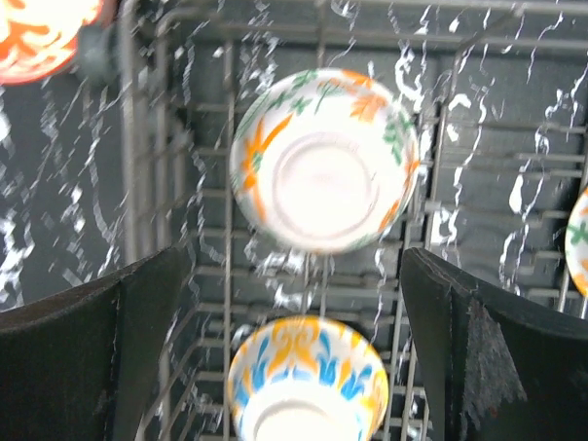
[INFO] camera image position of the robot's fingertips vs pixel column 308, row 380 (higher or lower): higher
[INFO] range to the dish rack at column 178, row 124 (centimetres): 26
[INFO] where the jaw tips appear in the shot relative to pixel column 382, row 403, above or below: above
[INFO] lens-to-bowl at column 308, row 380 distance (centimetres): 24
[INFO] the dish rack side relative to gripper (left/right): left
